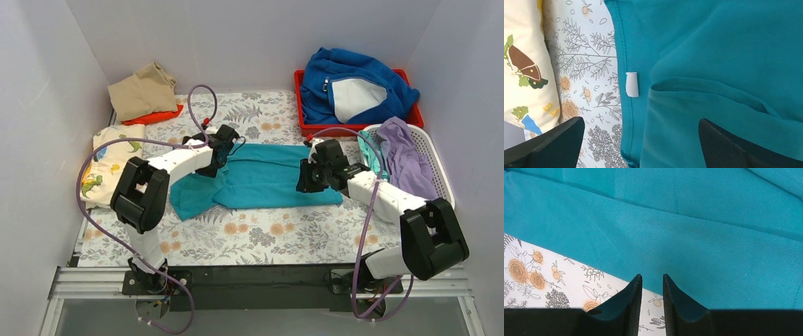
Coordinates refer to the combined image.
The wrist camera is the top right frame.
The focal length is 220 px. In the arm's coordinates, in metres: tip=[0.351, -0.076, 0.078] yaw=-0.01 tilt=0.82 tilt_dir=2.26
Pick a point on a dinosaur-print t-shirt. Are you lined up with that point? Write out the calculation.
Dinosaur-print t-shirt: pixel (505, 44)
Where the gripper would land if it went straight down: (673, 104)
Gap right in the image ≈ -0.213 m
Gap up in the image ≈ 0.045 m
Image right, in the arm's axes = (cos(yaw), sin(yaw)) = (cos(-0.01), sin(-0.01)) = (1.000, -0.010)
Image up, in the arm's axes = (-sin(yaw), cos(yaw)) = (0.010, 1.000)
Move = gap right × image right + gap up × image up = -0.213 × (1.000, -0.010) + 0.045 × (0.010, 1.000) = (-0.213, 0.047) m
Target = tip + move = (0.351, -0.076) + (-0.213, 0.047) = (0.138, -0.029) m
Length of the move = √((-0.213)² + 0.047²) = 0.218 m
Lined up (within 0.02 m)? 0.218 ≥ 0.02, so no
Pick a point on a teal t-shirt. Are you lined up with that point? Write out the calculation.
Teal t-shirt: pixel (719, 44)
Where the gripper would land if it went straight down: (673, 104)
Gap right in the image ≈ 0.032 m
Gap up in the image ≈ 0.051 m
Image right, in the arm's axes = (cos(yaw), sin(yaw)) = (cos(-0.01), sin(-0.01)) = (1.000, -0.010)
Image up, in the arm's axes = (-sin(yaw), cos(yaw)) = (0.010, 1.000)
Move = gap right × image right + gap up × image up = 0.032 × (1.000, -0.010) + 0.051 × (0.010, 1.000) = (0.033, 0.051) m
Target = tip + move = (0.351, -0.076) + (0.033, 0.051) = (0.384, -0.025) m
Length of the move = √(0.033² + 0.051²) = 0.061 m
Lined up (within 0.02 m)? 0.061 ≥ 0.02, so no
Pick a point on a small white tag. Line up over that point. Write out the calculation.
Small white tag: pixel (632, 84)
Where the gripper would land if it went straight down: (673, 104)
Gap right in the image ≈ -0.051 m
Gap up in the image ≈ 0.008 m
Image right, in the arm's axes = (cos(yaw), sin(yaw)) = (cos(-0.01), sin(-0.01)) = (1.000, -0.010)
Image up, in the arm's axes = (-sin(yaw), cos(yaw)) = (0.010, 1.000)
Move = gap right × image right + gap up × image up = -0.051 × (1.000, -0.010) + 0.008 × (0.010, 1.000) = (-0.051, 0.009) m
Target = tip + move = (0.351, -0.076) + (-0.051, 0.009) = (0.300, -0.067) m
Length of the move = √((-0.051)² + 0.009²) = 0.052 m
Lined up already (within 0.02 m)? 0.052 ≥ 0.02, so no
